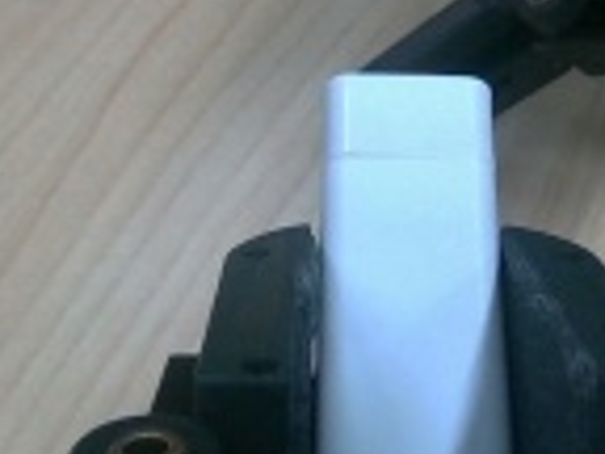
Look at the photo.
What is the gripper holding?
a smooth white rectangular object
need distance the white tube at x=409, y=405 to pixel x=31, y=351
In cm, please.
11.0
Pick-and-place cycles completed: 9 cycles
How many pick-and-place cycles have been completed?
9 cycles
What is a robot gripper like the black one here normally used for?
grasping and moving objects
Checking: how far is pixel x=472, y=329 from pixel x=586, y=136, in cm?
11.8
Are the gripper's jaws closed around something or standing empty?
closed around something
